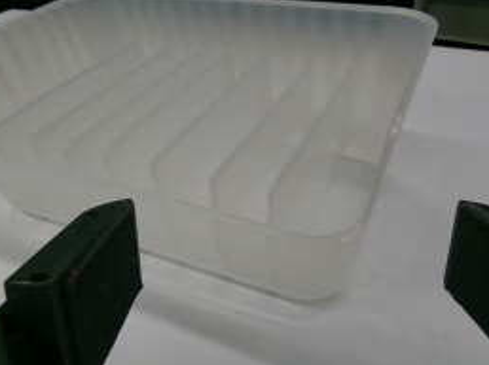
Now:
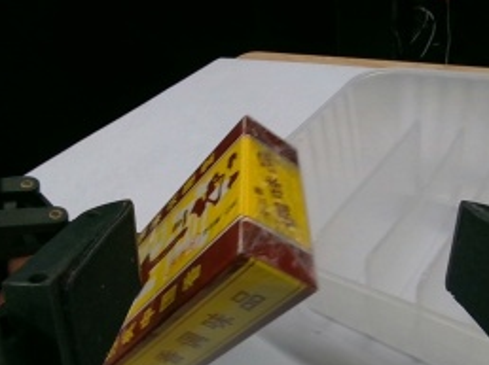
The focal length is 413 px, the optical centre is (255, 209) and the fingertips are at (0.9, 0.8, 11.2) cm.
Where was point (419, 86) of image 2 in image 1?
[126, 5]
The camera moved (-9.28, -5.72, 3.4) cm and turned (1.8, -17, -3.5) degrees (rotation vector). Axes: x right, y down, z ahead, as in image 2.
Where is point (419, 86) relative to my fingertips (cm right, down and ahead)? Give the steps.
In image 1: (126, 5)
Lens distortion: small
Without the rotation = (126, 5) rotated by (-1.8, 17, 3.5) degrees = (265, 25)
Shift in x = 265 − 419 = -154 px
Pixels from centre = 265 − 255 = 10 px
Depth = (focal length × move right − pixels from centre × move ahead) / shift = (413 × (-9.28) − 10 × 3.4) / (-154) = (-3832.64 − 34) / (-154) = -3866.64 / (-154) = 25.1 cm
Right of the camera = (x − centre x) × depth / focal length = (419 − 255) × 25.1 / 413 = 10.0 cm
Down from the camera = (y − centre y) × depth / focal length = (86 − 209) × 25.1 / 413 = -7.5 cm
From the fingertips = (right, down, depth) − fingertips = (10.0, -7.5, 25.1) − (0.9, 0.8, 11.2) = (9.1, -8.3, 13.9) cm
Between the fingers? no
